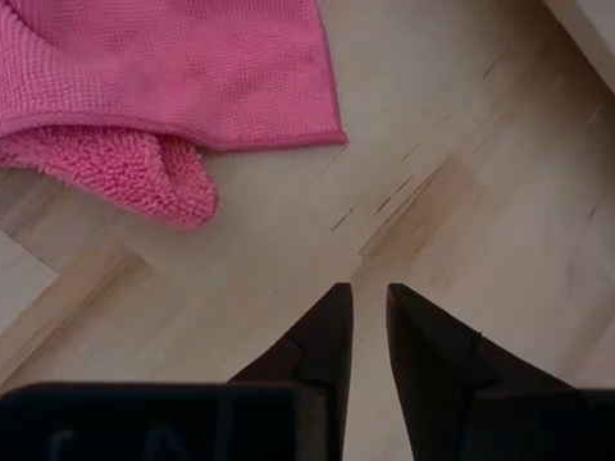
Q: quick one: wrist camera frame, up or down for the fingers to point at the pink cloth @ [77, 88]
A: Up
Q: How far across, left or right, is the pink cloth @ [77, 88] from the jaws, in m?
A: 0.093m to the left
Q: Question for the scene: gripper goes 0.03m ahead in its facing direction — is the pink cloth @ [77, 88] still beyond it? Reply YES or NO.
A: YES
